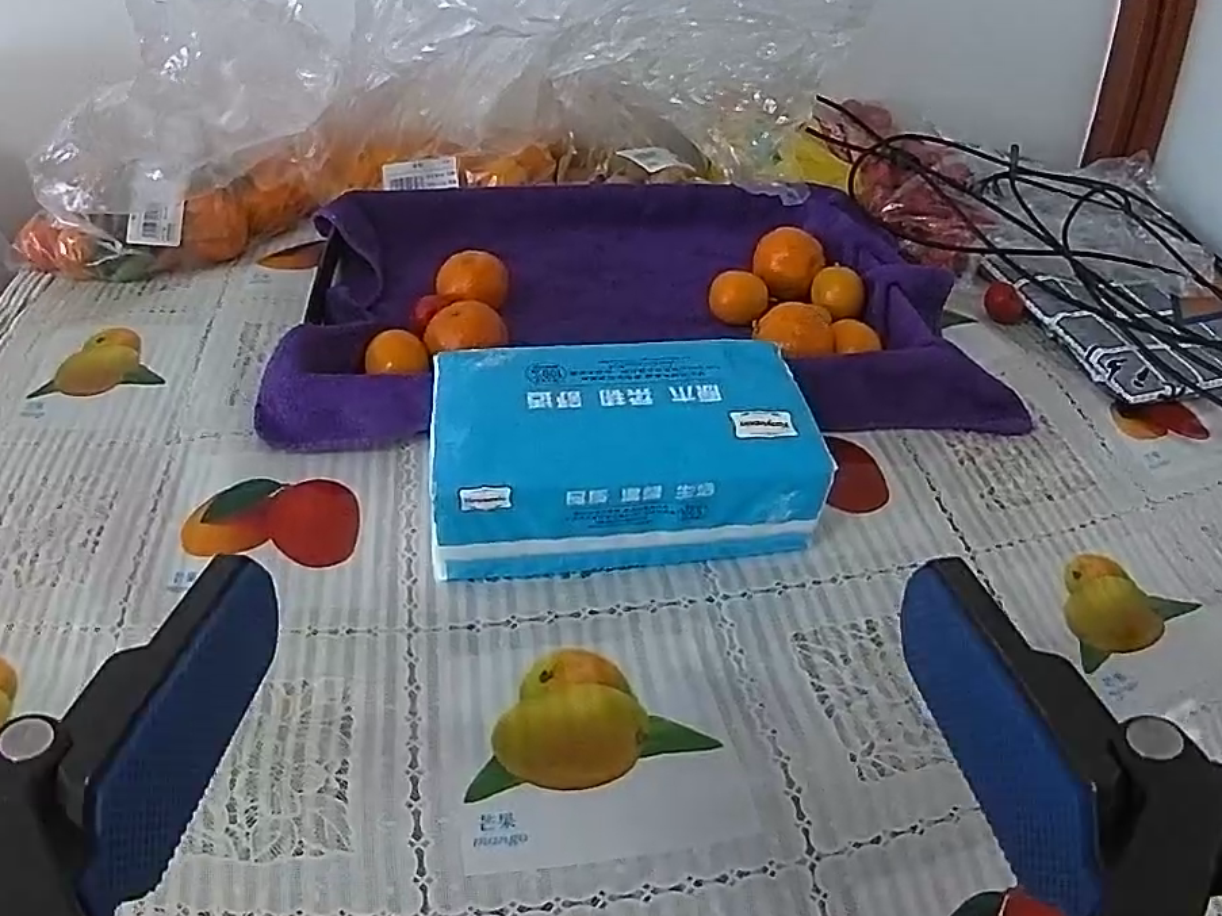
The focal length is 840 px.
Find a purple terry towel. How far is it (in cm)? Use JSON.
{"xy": [606, 260], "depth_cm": 53.3}
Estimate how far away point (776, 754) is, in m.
0.259
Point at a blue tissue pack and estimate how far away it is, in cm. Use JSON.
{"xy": [570, 456], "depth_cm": 30.6}
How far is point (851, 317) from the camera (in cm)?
46.6
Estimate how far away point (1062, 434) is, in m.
0.406
